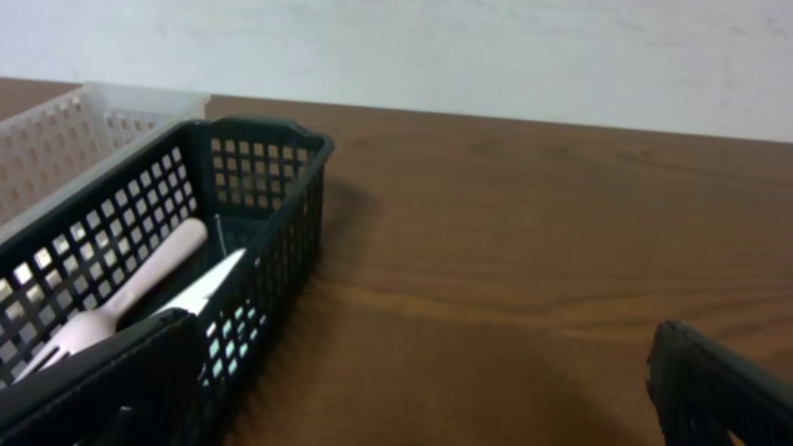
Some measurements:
Measured from the fingertips, the white container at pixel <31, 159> is 396 millimeters away.
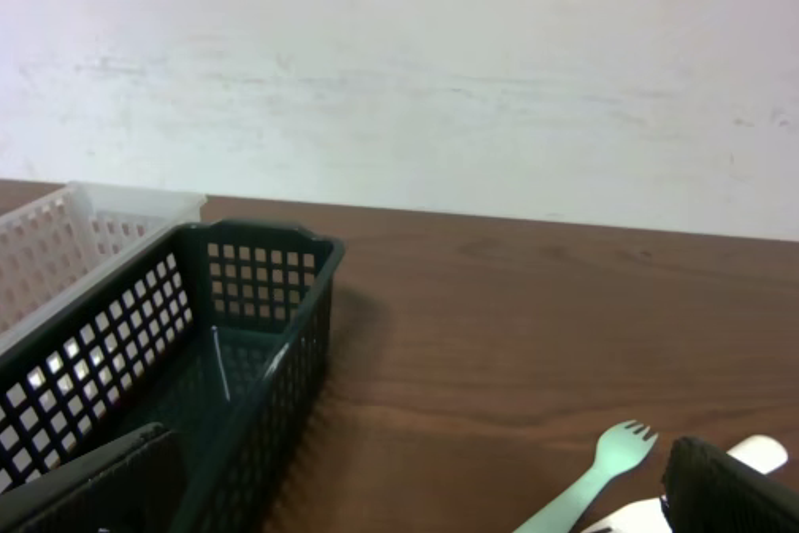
Measured from the fingertips, the white container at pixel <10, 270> is 410 millimeters away.
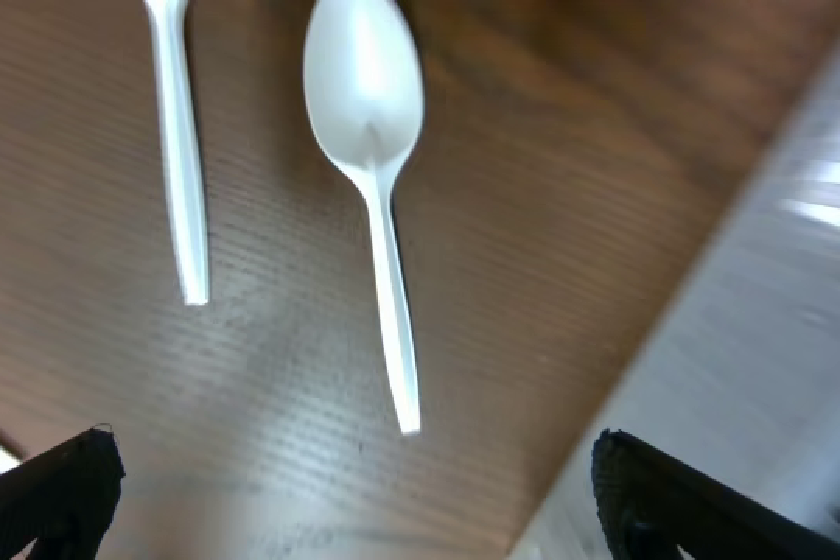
Measured from the fingertips, the white plastic spoon at pixel <363, 59> is 128 millimeters away.
